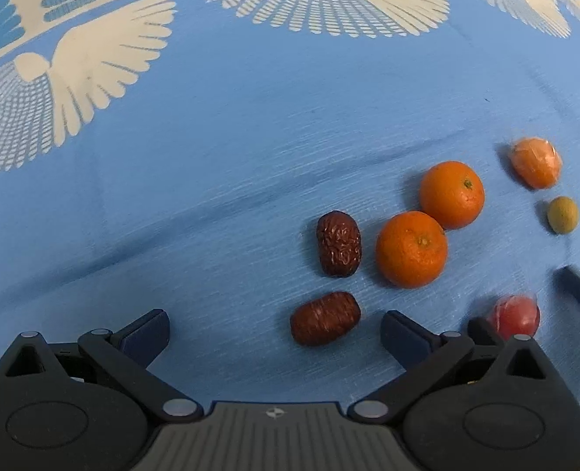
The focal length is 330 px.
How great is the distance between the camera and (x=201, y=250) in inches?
6.32

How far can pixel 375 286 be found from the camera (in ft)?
0.507

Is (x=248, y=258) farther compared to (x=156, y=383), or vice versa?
(x=248, y=258)

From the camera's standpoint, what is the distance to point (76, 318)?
0.146 m

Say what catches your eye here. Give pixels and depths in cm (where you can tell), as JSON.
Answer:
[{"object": "small yellow-green fruit", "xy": [563, 214]}, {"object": "wrapped orange fruit", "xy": [535, 162], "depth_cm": 16.6}, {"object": "blue cloth", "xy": [244, 126], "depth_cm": 18.8}]

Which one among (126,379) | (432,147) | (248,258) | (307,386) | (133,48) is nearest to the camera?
(126,379)

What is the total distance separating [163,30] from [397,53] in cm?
19.6

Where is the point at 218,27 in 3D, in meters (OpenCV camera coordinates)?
(-0.058, -0.172, 0.224)

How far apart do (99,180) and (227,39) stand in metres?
0.146

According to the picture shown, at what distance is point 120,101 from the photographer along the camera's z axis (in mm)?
198

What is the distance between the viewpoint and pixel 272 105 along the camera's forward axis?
0.194 metres

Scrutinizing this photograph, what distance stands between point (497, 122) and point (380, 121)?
0.316 ft

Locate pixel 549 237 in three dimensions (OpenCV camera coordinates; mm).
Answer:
(170, 2, 162)

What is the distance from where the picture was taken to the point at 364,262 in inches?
6.26

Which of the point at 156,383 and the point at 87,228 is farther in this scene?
the point at 87,228

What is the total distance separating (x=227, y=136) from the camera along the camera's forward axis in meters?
0.185

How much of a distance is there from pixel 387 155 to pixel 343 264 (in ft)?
0.248

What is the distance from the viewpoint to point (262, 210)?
0.168 m
